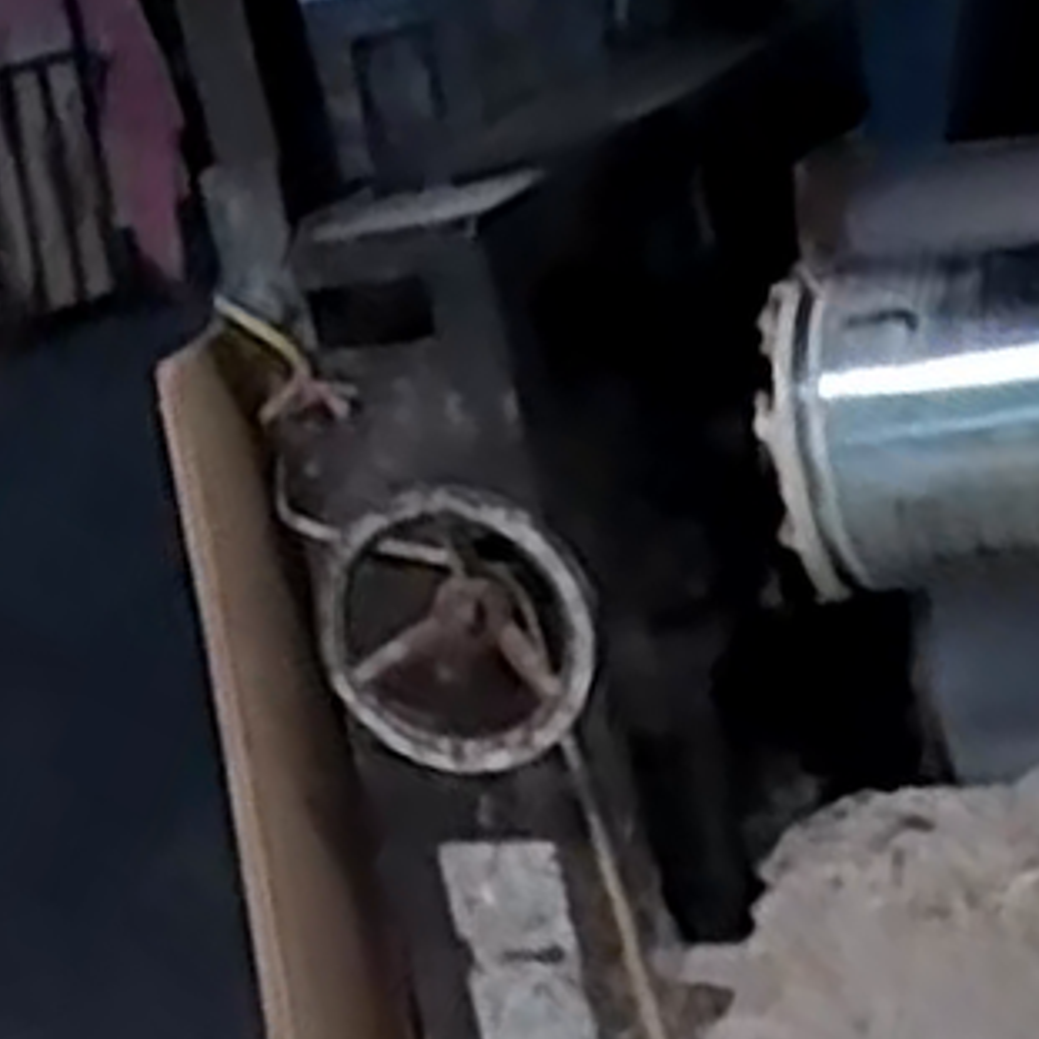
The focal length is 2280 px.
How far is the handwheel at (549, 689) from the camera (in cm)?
127.9
